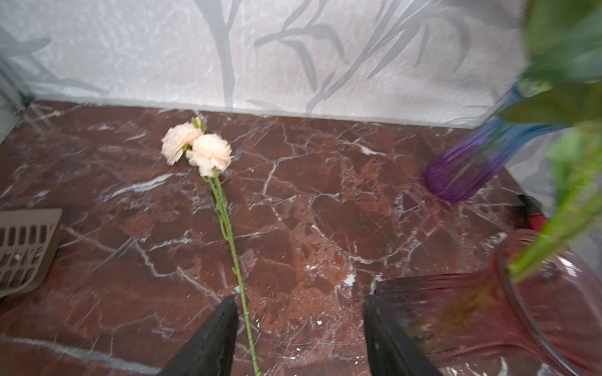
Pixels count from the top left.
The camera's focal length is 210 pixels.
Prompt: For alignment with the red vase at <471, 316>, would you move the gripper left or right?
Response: right

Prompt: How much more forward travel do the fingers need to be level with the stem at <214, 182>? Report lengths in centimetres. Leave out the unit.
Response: 28.1

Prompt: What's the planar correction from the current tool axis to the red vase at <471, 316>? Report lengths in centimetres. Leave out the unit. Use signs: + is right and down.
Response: 14.9, 8.6

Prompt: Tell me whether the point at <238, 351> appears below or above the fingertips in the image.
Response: below

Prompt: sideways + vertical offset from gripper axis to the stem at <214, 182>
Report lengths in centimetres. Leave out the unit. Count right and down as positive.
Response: -14.9, 7.3

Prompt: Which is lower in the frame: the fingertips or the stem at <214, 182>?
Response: the fingertips

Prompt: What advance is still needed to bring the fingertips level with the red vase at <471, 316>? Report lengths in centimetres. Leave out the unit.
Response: 5.2

